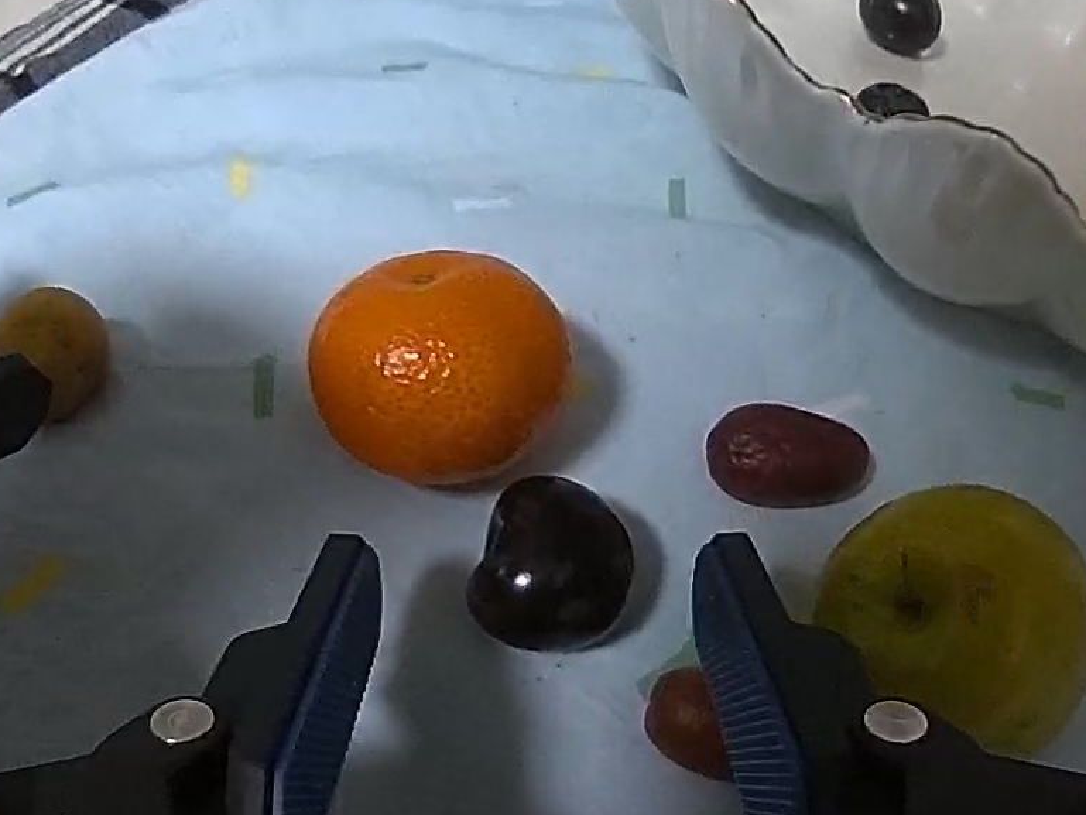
Q1. Which direction, right or left, gets the white scalloped bowl at <1020, 254> over to the dark plum at <548, 581>?
A1. Left.

Q2. In the robot's view, is the dark plum at <548, 581> narrower than 4 centimeters? Yes or no?
A2. Yes.

Q3. As the image shows it, is the dark plum at <548, 581> left or right of the yellow-green apple at <953, 612>?
A3. Left.

Q4. Please state whether the white scalloped bowl at <1020, 254> is down or up from the dark plum at <548, 581> in the image frame.
A4. Up.

Q5. To be placed on the yellow-green apple at <953, 612>, does the white scalloped bowl at <1020, 254> have to go down or up in the frame?
A5. Down.

